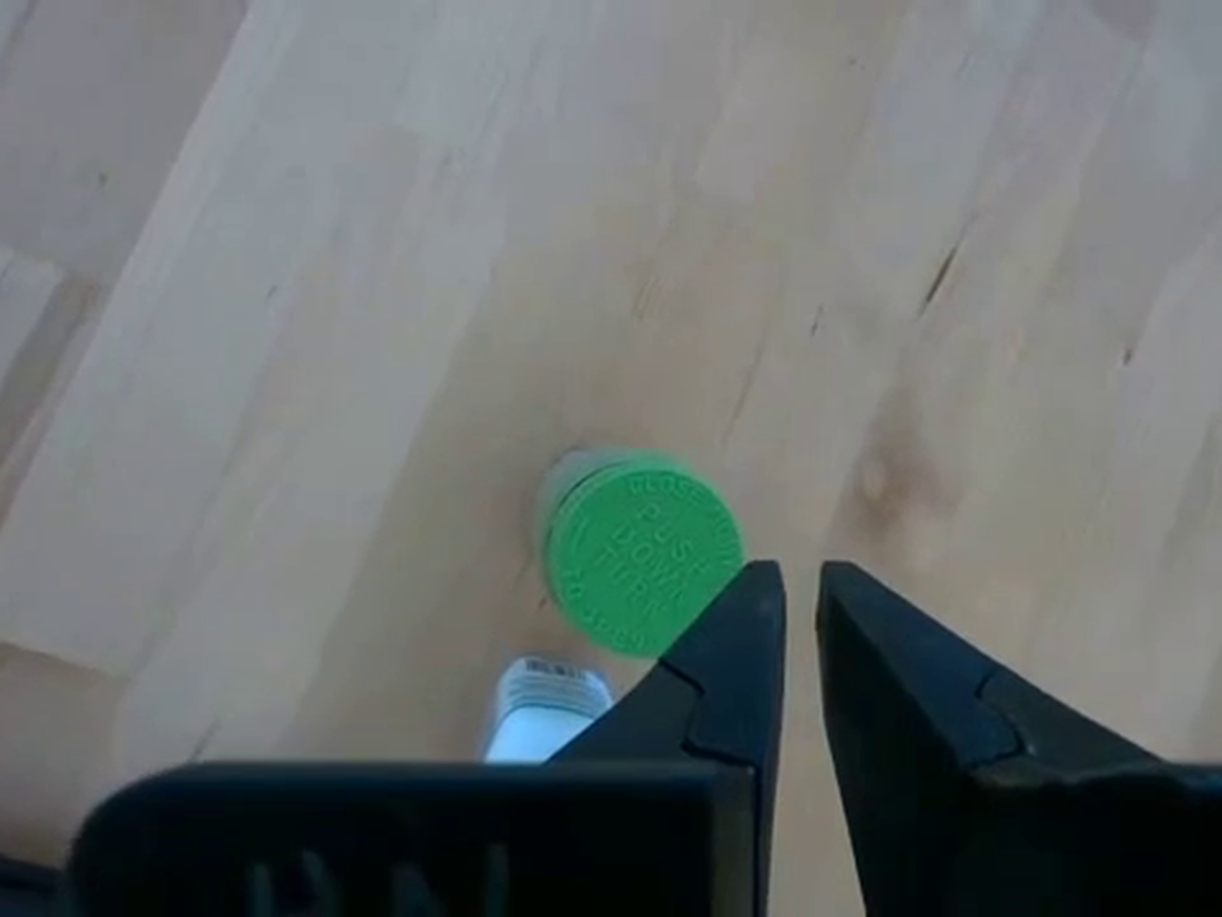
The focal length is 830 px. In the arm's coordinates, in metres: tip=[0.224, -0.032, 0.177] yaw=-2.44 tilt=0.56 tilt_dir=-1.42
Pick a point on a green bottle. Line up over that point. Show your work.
Green bottle: pixel (637, 551)
Spot straight below the gripper: (652, 593)
Error right in the picture: about -0.004 m
Error up in the picture: about 0.010 m
Picture right, in the arm's axes = (cos(yaw), sin(yaw)) = (cos(-2.44), sin(-2.44)) = (-0.764, -0.645)
Picture up, in the arm's axes = (-sin(yaw), cos(yaw)) = (0.645, -0.764)
Move = error right * picture right + error up * picture up = -0.004 * (-0.764, -0.645) + 0.010 * (0.645, -0.764) = (0.010, -0.005) m
New position = tip + move = (0.224, -0.032) + (0.010, -0.005) = (0.234, -0.037) m
Length of the move = sqrt(0.010^2 + (-0.005)^2) = 0.011 m
Lined up already (within 0.02 m)? 0.011 < 0.02, so yes
